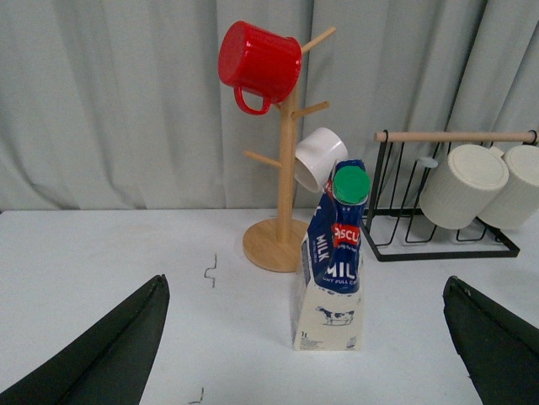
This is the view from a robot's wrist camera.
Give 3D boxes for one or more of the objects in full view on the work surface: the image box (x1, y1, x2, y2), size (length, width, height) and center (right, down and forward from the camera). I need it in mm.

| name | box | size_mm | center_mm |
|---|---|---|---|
| milk carton | [291, 160, 370, 350] | [85, 56, 213] | [53, 67, 327] |

